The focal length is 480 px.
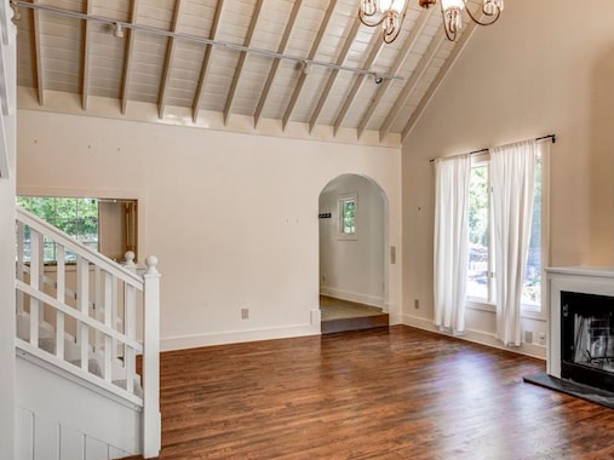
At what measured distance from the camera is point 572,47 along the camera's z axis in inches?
191

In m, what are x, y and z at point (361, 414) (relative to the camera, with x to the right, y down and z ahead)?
(0.42, 1.42, 3.66)

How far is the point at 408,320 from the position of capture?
23.4 ft

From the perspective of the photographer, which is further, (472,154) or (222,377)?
(472,154)

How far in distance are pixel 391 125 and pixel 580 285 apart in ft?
11.8

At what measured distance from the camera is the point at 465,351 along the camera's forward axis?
5570 millimetres

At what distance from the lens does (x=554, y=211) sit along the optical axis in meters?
5.02

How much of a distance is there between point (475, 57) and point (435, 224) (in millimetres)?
2177

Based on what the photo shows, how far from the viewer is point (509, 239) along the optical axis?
533 centimetres

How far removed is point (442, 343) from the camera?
6.00m

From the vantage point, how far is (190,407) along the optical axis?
3877 mm

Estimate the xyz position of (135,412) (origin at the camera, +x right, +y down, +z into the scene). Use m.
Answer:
(-1.08, 1.14, 3.02)

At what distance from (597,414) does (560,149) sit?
105 inches

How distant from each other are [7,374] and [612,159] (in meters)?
5.14

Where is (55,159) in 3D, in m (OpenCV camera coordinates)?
(-2.73, -0.77, 5.26)

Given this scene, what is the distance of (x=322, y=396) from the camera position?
4.10m

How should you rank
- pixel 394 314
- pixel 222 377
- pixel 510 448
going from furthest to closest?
pixel 394 314 → pixel 222 377 → pixel 510 448

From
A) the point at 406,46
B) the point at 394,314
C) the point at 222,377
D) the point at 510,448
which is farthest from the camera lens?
the point at 394,314

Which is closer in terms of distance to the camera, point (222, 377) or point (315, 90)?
point (222, 377)

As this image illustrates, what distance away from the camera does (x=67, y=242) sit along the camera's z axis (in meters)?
2.86

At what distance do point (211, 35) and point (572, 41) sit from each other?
147 inches

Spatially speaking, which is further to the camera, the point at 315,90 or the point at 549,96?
the point at 315,90

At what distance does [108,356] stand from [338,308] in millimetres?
5207
